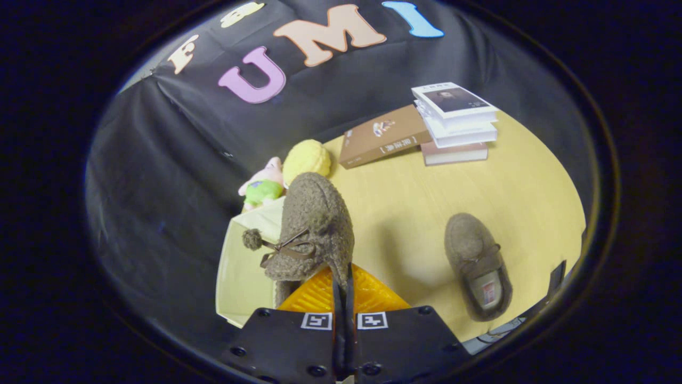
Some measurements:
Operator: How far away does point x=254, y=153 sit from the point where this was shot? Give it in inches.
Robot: 34.5 inches or so.
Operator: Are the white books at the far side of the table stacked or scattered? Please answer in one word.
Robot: Stacked
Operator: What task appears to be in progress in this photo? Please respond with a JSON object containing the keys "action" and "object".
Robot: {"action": "picking up or moving", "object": "brown shoe"}
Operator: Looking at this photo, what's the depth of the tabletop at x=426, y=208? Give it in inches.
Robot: Roughly 12.9 inches.
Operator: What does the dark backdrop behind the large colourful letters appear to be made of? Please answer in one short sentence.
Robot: The backdrop appears to be made of black fabric.
